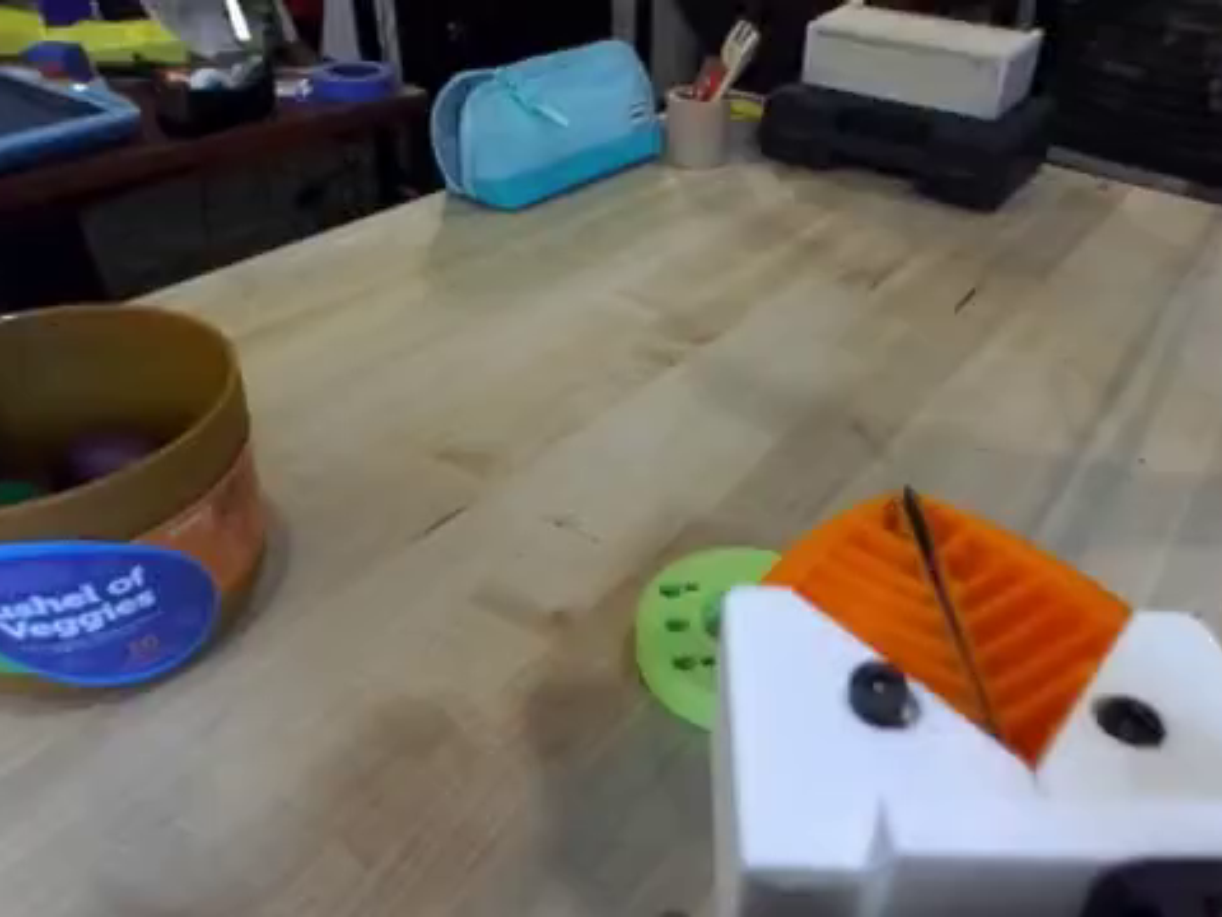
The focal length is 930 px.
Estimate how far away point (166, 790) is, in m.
0.324
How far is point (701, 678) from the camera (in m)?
0.350
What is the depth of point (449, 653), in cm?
37.9
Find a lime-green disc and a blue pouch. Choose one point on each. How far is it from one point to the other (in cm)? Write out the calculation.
Lime-green disc: pixel (681, 602), depth ≈ 38.1 cm
Blue pouch: pixel (540, 123), depth ≈ 76.1 cm
Difference across the image ≈ 35.7 cm
Depth difference = 76.1 − 38.1 = 38.0 cm
Distance = √(difference across the image² + depth difference²) = √(35.7² + 38.0²) = 52.1 cm
